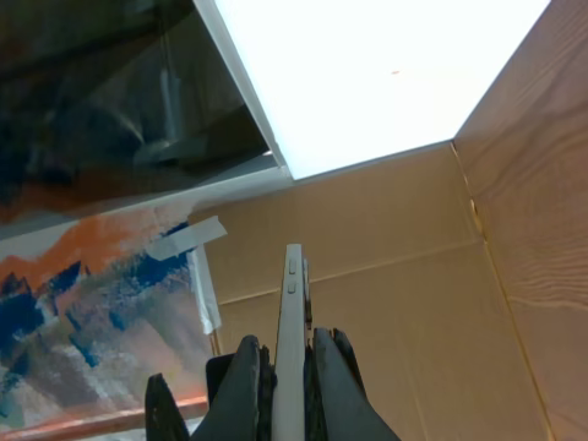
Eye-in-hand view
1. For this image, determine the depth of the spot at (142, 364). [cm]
88.7 cm
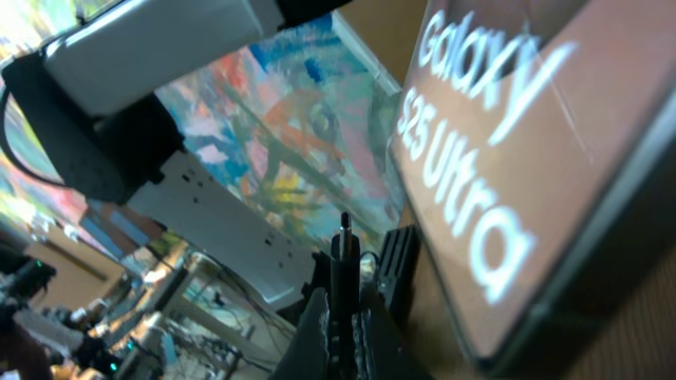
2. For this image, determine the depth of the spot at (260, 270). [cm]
36.0 cm
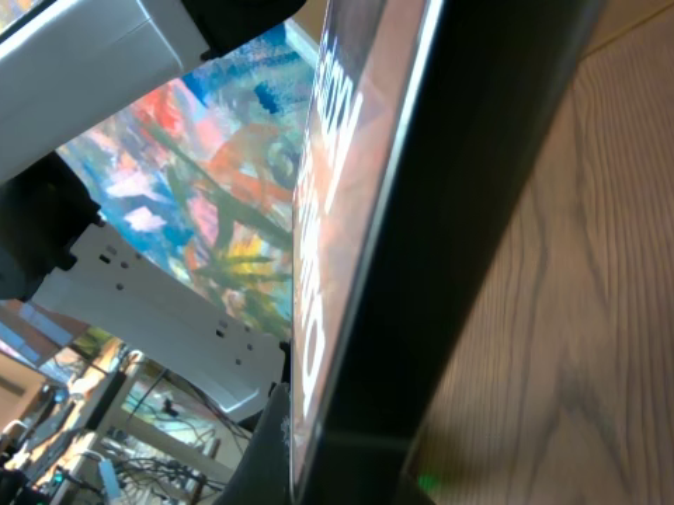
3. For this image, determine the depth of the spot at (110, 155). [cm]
117.4 cm
